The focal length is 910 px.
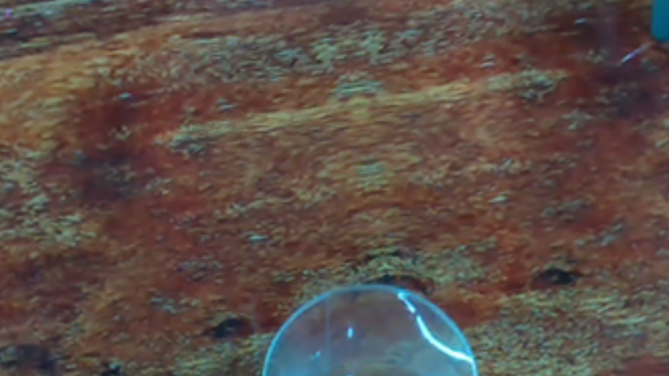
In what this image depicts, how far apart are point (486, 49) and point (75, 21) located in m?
0.19

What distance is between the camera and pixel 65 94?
0.41 m

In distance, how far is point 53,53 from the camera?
414mm

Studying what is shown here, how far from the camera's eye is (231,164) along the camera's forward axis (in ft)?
1.35

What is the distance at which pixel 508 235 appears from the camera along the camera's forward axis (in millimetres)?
409

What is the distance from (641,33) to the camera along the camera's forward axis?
1.338 feet

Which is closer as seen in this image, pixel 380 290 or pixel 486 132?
pixel 380 290

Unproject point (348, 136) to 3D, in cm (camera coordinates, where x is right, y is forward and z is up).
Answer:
(0.6, 41.1, 2.3)

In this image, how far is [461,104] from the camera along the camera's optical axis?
0.41 metres

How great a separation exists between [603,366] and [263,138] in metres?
0.18

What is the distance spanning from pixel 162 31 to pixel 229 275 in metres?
0.12

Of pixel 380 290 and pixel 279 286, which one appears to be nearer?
pixel 380 290

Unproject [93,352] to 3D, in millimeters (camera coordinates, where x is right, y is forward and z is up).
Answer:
(-109, 413, -74)

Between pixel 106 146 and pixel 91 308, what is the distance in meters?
0.07

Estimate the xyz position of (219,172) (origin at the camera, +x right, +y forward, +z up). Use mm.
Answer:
(-52, 413, 7)

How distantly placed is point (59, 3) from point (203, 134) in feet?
0.29

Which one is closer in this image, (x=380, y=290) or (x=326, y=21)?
(x=380, y=290)

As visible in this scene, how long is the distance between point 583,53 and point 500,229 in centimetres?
8.7

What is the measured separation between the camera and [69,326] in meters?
0.41

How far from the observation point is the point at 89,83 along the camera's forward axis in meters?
0.41

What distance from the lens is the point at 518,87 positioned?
40.9 cm
